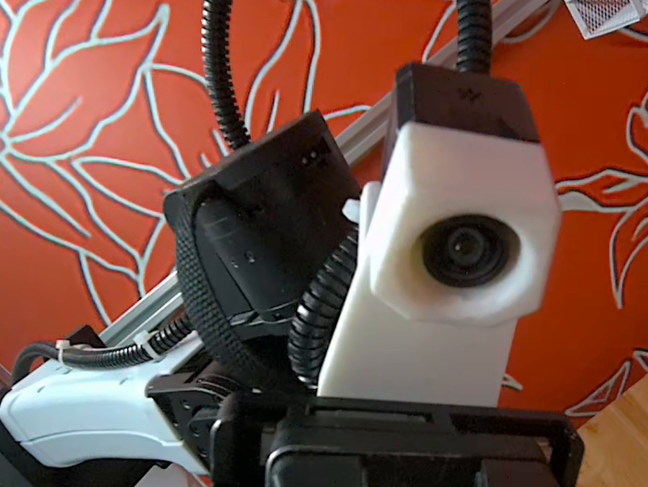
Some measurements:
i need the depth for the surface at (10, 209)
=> approx. 74.2 cm
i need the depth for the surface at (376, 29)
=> approx. 68.1 cm
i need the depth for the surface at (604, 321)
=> approx. 71.0 cm
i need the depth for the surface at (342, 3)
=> approx. 68.0 cm
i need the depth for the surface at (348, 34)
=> approx. 68.4 cm
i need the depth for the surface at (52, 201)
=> approx. 73.7 cm
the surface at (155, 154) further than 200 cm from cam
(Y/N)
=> N
